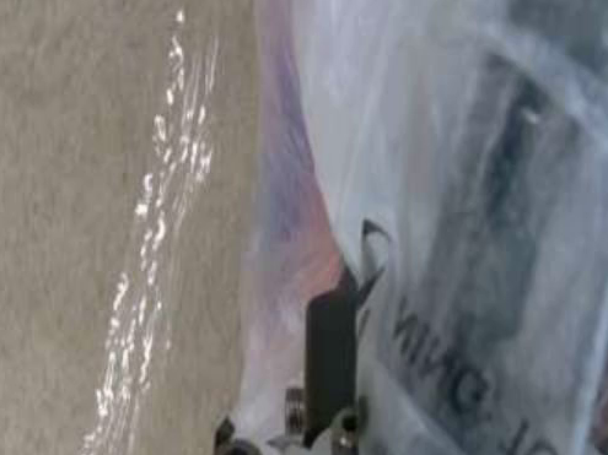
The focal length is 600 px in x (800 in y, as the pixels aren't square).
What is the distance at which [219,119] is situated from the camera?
0.44 metres

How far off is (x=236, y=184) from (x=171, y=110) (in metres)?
0.06

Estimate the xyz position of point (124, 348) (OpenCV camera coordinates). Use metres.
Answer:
(-0.128, 0.066, 0.431)

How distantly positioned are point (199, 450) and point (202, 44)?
0.722 feet

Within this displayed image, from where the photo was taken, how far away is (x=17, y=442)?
42.3 centimetres

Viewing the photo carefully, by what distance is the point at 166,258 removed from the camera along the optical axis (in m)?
0.43

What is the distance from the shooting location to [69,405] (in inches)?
16.84

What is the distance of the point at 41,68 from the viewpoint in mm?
427

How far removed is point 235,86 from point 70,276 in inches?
6.08

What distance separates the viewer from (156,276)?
434 mm

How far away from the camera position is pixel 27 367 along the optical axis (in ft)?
1.40

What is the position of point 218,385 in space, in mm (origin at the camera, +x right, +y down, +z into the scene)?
(-62, 87, 437)

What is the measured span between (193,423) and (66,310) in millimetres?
108

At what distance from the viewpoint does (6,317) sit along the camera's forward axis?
424 millimetres

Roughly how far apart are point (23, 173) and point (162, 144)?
0.10 m

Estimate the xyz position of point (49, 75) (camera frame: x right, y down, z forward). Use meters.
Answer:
(-0.176, -0.079, 0.428)

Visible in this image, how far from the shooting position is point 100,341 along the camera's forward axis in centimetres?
43.0
